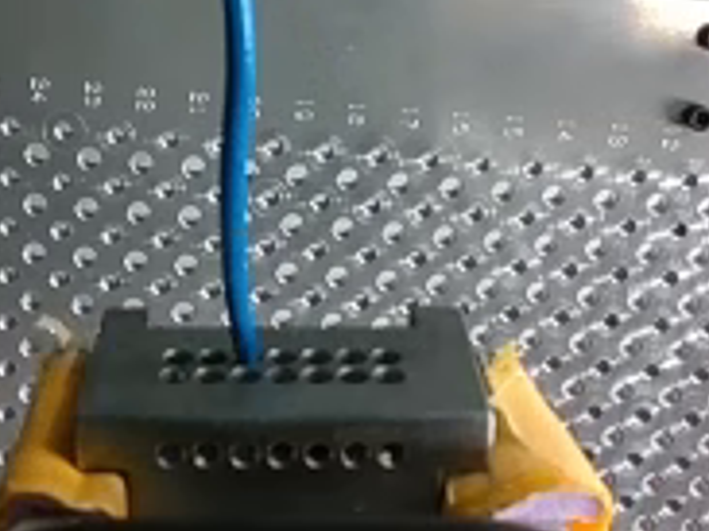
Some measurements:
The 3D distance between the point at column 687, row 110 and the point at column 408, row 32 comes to 11.0 centimeters.
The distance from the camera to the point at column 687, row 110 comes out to 44.9 centimeters.
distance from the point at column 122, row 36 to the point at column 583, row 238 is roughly 19.4 centimeters
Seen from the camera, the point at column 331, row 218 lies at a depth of 45.3 centimeters.
